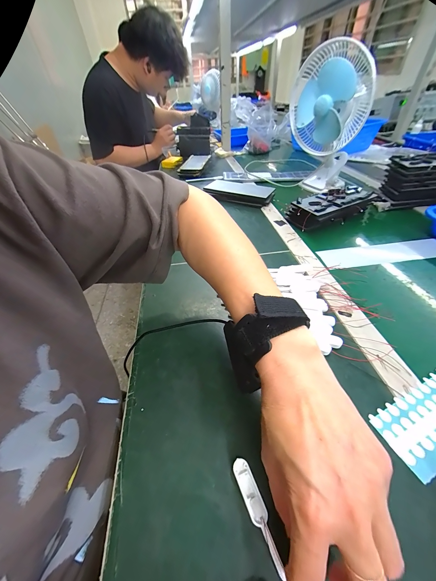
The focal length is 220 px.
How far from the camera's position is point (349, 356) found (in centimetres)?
28.2

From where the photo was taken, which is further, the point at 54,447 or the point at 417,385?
the point at 417,385

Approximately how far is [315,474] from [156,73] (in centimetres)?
135.6

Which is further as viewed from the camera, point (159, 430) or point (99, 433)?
point (99, 433)

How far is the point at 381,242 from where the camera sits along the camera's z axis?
1.536 feet

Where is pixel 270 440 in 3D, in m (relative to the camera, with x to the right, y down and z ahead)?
(0.038, 0.109, 0.159)

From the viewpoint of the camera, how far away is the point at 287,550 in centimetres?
16.6

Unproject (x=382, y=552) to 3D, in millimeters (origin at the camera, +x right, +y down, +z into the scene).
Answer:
(92, 146, 122)

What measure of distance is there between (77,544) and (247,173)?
35.56 inches

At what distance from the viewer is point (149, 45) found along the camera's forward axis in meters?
0.874

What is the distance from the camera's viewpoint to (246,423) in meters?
0.229

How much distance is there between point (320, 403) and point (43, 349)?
23.5 centimetres

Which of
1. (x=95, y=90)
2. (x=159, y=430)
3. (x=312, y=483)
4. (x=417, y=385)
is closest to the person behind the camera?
(x=312, y=483)

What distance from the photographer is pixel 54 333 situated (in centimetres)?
20.1

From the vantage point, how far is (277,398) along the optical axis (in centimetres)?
16.0

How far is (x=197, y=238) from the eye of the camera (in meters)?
0.231

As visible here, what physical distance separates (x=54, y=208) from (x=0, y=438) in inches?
7.19

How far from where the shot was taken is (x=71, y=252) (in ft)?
0.651

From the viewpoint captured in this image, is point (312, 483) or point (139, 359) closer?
point (312, 483)

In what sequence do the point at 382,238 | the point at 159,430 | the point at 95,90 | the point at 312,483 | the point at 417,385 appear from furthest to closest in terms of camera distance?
the point at 95,90 → the point at 382,238 → the point at 417,385 → the point at 159,430 → the point at 312,483

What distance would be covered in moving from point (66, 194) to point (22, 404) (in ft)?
0.567

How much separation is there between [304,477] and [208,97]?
199.3 centimetres

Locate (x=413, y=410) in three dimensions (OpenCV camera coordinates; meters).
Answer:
(0.209, 0.128, 0.234)
